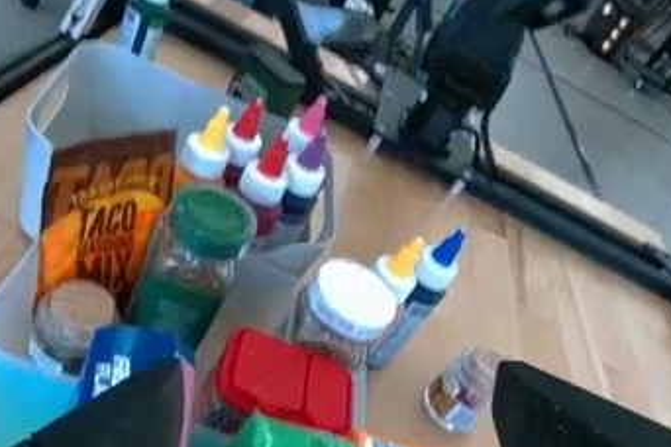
Going by the image alone, is the white-lidded jar at (346, 308) on the right or the left of the green-lidded jar at (195, 244)?
Answer: right
So in this frame, is the gripper off to the left or the right of the orange taco packet?
Answer: right
If the gripper wants to line up with the red box at (287, 381), which way should it move laterally?
Answer: left
Will moving the gripper forward by 400 mm overshoot the white-lidded jar at (346, 308) at the fingertips? (yes/no)
Answer: yes
